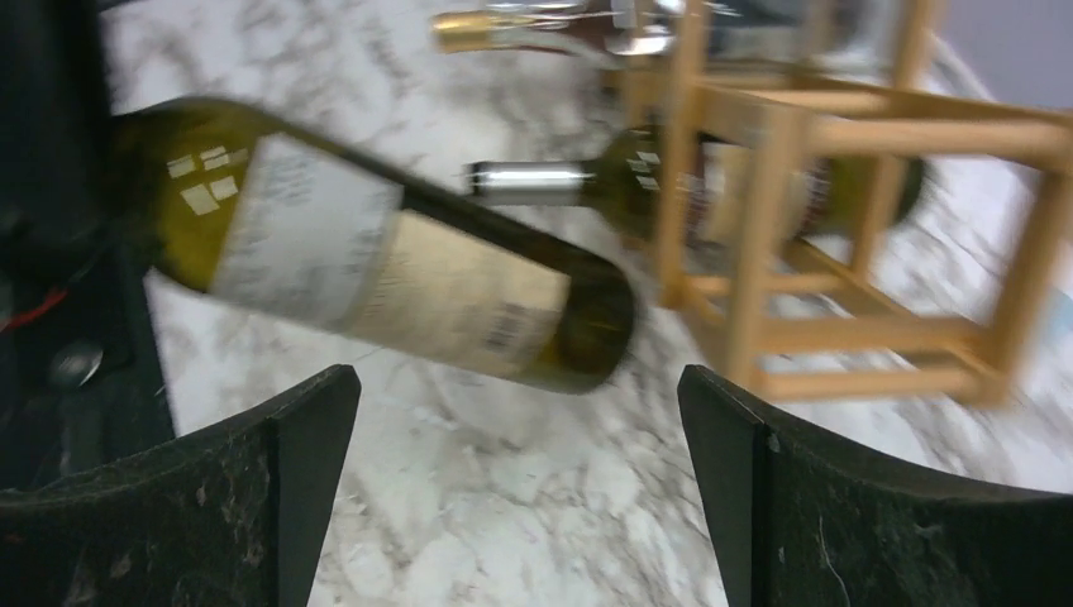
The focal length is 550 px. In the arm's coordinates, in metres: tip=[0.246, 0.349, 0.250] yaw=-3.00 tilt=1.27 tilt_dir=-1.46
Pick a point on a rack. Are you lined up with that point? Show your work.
Rack: pixel (799, 114)
Going straight down, the gripper lands at: (503, 471)
Gap right in the image ≈ 0.095 m
Gap up in the image ≈ 0.093 m
Image right, in the arm's axes = (cos(yaw), sin(yaw)) = (cos(-3.00), sin(-3.00)) = (-0.990, -0.141)
Image up, in the arm's axes = (-sin(yaw), cos(yaw)) = (0.141, -0.990)
Move = gap right × image right + gap up × image up = 0.095 × (-0.990, -0.141) + 0.093 × (0.141, -0.990) = (-0.081, -0.105) m
Target = tip + move = (0.246, 0.349) + (-0.081, -0.105) = (0.165, 0.244) m
Length of the move = √((-0.081)² + (-0.105)²) = 0.133 m
Lined up (within 0.02 m)? 0.133 ≥ 0.02, so no
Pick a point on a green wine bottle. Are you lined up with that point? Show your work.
Green wine bottle: pixel (296, 228)
Going straight down, the gripper lands at: (503, 471)
Gap right in the image ≈ -0.072 m
Gap up in the image ≈ 0.053 m
Image right, in the arm's axes = (cos(yaw), sin(yaw)) = (cos(-3.00), sin(-3.00)) = (-0.990, -0.141)
Image up, in the arm's axes = (-sin(yaw), cos(yaw)) = (0.141, -0.990)
Move = gap right × image right + gap up × image up = -0.072 × (-0.990, -0.141) + 0.053 × (0.141, -0.990) = (0.079, -0.042) m
Target = tip + move = (0.246, 0.349) + (0.079, -0.042) = (0.325, 0.307) m
Length of the move = √(0.079² + (-0.042)²) = 0.089 m
Lined up (within 0.02 m)? 0.089 ≥ 0.02, so no
